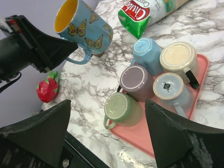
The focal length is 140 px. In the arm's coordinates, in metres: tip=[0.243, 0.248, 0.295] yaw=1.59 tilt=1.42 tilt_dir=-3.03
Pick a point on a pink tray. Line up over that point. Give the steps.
Pink tray: at (199, 91)
Going straight down, the gripper lands at: (166, 137)
Error right in the image: about 0.105 m
Error up in the image: about 0.098 m
Image right, in the arm's axes = (cos(yaw), sin(yaw)) = (cos(1.59), sin(1.59)) = (-0.019, 1.000)
Image up, in the arm's axes = (-sin(yaw), cos(yaw)) = (-1.000, -0.019)
Move = error right * image right + error up * image up = 0.105 * (-0.019, 1.000) + 0.098 * (-1.000, -0.019) = (-0.100, 0.103) m
New position = tip + move = (0.243, 0.248) + (-0.100, 0.103) = (0.143, 0.351) m
Distance to move = sqrt((-0.100)^2 + 0.103^2) = 0.144 m
Already lined up (within 0.02 m)? 0.144 >= 0.02, so no
